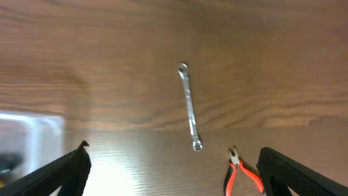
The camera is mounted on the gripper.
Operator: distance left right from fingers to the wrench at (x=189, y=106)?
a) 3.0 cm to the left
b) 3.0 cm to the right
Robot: b) 3.0 cm to the right
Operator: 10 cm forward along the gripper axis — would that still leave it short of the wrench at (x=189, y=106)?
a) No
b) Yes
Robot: b) Yes
